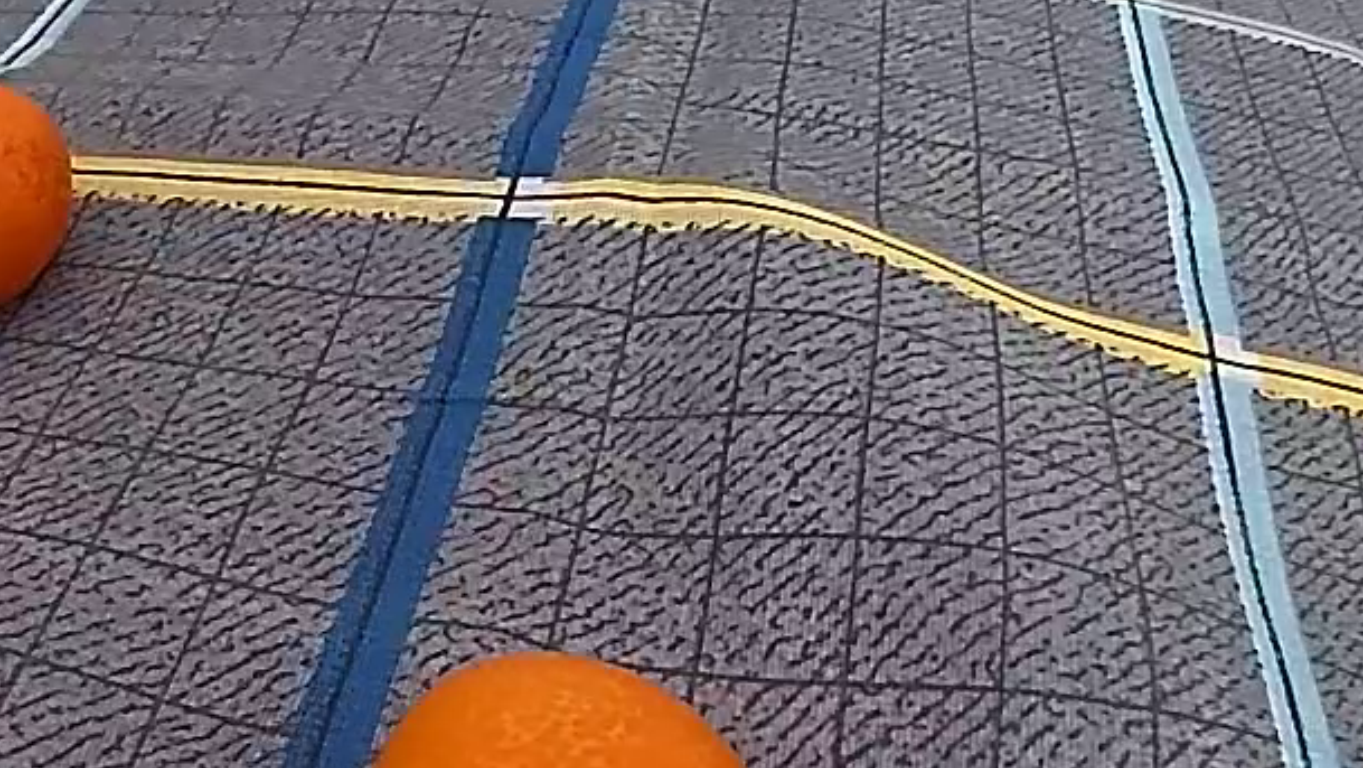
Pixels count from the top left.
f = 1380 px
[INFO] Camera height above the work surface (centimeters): 12.2
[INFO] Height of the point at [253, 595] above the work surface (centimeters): 0.0
